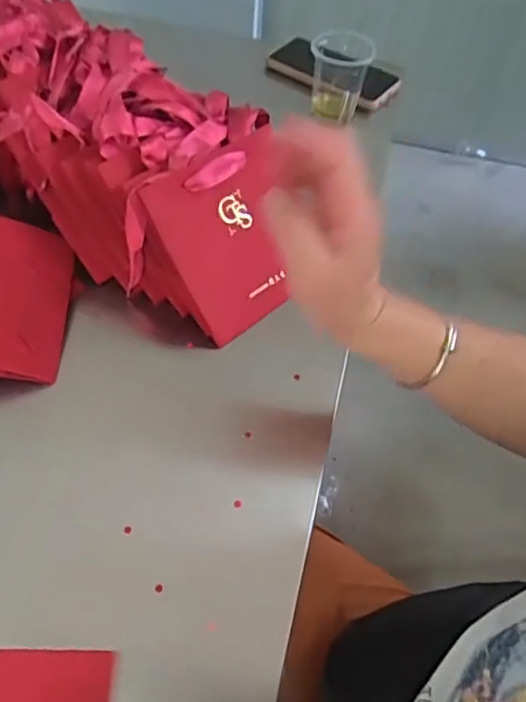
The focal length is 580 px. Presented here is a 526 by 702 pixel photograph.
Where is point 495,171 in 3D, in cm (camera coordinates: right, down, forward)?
(82.4, -64.0, 209.8)

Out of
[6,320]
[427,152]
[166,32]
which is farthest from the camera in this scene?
[427,152]

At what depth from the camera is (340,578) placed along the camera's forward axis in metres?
0.522

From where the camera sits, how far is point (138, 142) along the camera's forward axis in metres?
0.460

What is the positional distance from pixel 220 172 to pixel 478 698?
1.275ft

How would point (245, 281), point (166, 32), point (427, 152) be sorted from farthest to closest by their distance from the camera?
point (427, 152) > point (166, 32) > point (245, 281)

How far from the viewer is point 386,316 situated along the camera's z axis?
38.3 centimetres

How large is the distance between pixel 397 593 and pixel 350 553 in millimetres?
52

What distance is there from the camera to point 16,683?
32.2cm

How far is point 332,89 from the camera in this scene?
71.4 cm

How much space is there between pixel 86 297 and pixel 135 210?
0.104 m

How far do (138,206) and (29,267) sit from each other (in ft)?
0.364

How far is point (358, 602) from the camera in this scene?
1.670 feet

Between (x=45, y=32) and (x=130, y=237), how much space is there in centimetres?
22.2

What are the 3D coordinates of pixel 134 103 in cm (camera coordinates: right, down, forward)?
(-10.8, -20.9, 48.0)

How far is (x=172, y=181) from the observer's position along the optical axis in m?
0.446

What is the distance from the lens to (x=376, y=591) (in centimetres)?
51.9

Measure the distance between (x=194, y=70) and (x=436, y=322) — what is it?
22.08 inches

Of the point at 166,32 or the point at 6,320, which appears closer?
the point at 6,320

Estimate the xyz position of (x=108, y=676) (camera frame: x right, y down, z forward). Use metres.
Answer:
(-0.089, 0.187, 0.328)

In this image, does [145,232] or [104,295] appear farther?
[104,295]

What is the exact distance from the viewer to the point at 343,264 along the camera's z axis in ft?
1.094

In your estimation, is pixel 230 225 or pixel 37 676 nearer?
pixel 37 676
